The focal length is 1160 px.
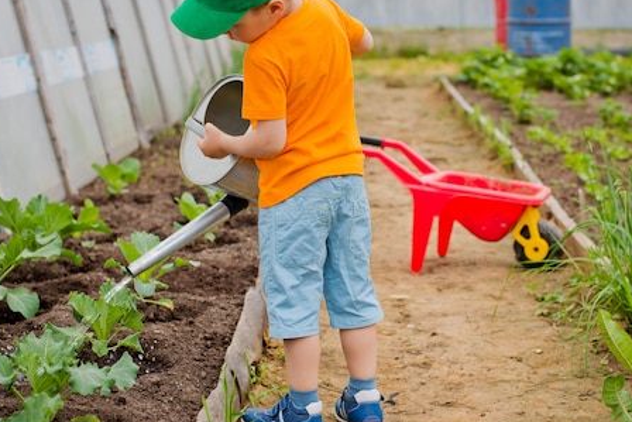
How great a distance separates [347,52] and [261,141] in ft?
1.36

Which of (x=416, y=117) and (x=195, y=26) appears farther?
(x=416, y=117)

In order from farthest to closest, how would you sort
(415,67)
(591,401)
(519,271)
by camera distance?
(415,67), (519,271), (591,401)

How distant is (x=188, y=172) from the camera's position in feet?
11.7

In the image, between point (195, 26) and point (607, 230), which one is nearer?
point (195, 26)

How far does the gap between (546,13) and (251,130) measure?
11.3 meters

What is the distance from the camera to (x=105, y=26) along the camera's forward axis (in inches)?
298

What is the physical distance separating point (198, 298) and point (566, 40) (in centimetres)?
1066

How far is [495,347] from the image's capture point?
4340 mm

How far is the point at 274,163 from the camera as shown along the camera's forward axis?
333cm

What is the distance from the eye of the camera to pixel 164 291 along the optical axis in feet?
14.3

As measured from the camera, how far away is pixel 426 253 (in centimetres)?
575

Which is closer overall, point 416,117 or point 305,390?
point 305,390

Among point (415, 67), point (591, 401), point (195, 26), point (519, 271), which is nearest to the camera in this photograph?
point (195, 26)

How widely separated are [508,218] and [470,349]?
3.25 feet

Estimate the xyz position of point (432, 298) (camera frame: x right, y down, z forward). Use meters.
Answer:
(0.50, 0.38, 4.98)

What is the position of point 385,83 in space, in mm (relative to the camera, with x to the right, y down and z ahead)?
(774, -1407, 12801)

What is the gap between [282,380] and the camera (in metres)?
3.98

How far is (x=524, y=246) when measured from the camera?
5.23 meters

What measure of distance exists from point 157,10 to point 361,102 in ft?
7.84

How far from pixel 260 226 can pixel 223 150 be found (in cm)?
30

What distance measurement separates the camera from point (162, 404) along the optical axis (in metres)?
3.27

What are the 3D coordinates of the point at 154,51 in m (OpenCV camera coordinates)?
(-1.25, -1.23, 8.93)
